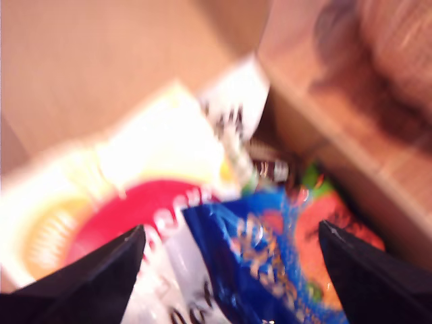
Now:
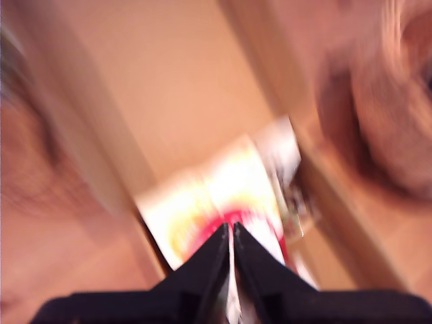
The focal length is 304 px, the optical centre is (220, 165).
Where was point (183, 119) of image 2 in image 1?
out of view
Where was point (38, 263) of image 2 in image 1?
out of view
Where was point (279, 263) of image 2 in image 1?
on the gripper
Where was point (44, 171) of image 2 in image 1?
out of view
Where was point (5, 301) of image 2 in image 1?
out of view
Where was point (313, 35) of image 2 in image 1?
out of view
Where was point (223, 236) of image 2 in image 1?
on the gripper
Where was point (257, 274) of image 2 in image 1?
on the gripper
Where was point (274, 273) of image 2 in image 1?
on the gripper
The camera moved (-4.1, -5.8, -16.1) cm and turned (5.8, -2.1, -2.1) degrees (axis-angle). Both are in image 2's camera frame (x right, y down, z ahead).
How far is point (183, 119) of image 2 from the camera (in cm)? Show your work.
Same point in image 1: out of view, so can't triangulate
Estimated depth: about 33.9 cm
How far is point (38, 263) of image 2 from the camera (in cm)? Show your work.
Same point in image 1: out of view, so can't triangulate
Estimated depth: about 38.2 cm
